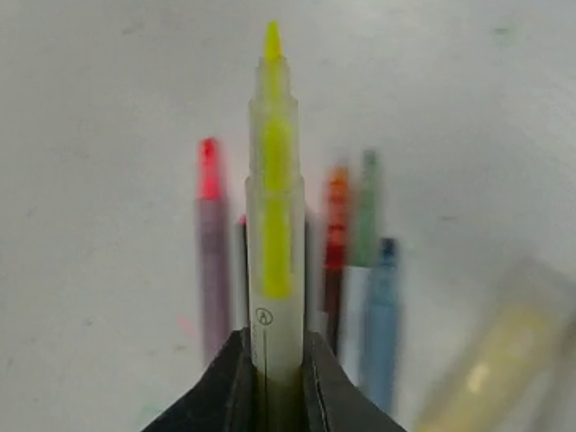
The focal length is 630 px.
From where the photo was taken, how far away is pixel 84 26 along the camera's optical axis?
0.931 feet

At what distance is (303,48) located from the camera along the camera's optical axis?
9.82 inches

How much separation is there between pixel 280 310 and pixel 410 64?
0.148m

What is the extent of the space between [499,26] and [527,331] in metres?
0.109

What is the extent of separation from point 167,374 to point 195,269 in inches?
2.07

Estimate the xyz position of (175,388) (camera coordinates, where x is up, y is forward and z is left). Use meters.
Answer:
(-0.079, 0.285, 0.052)

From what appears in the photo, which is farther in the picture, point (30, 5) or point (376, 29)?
point (30, 5)

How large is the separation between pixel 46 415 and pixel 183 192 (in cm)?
14.0

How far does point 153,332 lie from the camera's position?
0.939 feet

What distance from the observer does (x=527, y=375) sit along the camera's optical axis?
0.222 meters

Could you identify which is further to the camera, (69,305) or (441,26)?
(69,305)

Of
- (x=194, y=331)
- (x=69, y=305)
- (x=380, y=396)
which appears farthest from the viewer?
(x=69, y=305)

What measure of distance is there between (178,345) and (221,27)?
5.53 inches

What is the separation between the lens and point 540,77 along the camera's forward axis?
0.221 meters

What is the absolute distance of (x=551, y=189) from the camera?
0.223 metres

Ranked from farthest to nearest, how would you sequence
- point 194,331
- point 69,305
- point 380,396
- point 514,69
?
point 69,305, point 194,331, point 380,396, point 514,69

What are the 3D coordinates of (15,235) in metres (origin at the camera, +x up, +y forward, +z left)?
(-0.010, 0.309, 0.136)

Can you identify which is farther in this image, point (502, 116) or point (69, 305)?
point (69, 305)

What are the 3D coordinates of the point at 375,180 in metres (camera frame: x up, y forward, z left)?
(0.014, 0.243, -0.034)

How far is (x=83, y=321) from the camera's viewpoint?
29.9cm

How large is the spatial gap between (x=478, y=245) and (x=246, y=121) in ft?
0.344

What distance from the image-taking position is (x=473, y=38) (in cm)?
22.7

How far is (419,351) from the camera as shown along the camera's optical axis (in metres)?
0.244
